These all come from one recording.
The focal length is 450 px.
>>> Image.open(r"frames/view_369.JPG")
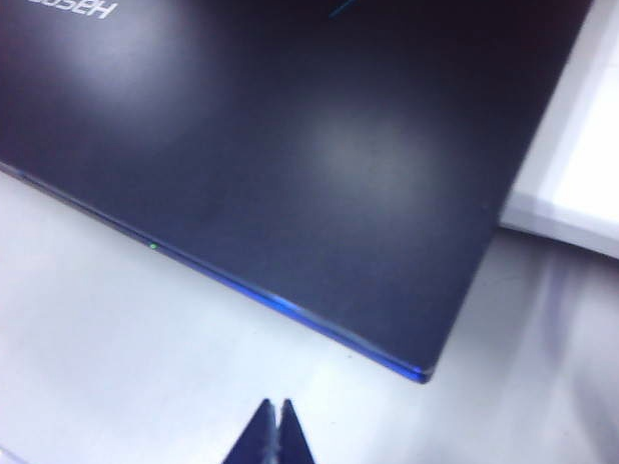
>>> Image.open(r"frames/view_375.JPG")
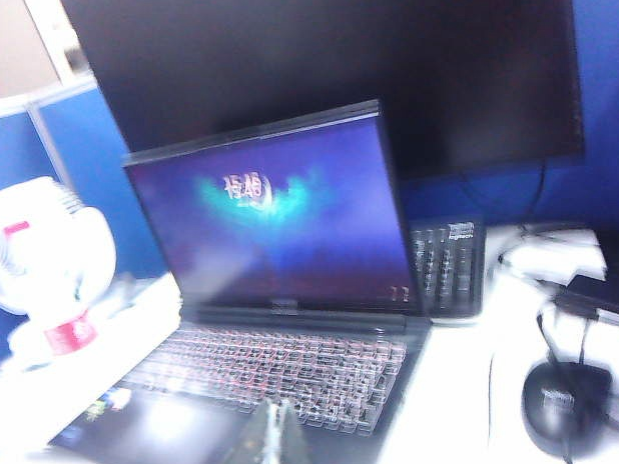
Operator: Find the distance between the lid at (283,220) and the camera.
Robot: 0.503 m.
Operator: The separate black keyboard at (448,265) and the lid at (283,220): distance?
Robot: 0.204 m.
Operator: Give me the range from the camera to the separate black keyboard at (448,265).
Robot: 0.540 m.
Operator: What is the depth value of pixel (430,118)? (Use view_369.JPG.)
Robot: 0.125 m.
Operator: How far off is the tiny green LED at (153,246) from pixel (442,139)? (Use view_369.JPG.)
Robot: 0.082 m.
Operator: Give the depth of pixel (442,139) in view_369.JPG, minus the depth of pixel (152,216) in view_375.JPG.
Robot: -0.487 m.
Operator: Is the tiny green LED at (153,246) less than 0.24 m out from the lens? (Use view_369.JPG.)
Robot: Yes.
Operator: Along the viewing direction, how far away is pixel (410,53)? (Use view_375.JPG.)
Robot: 0.487 m.
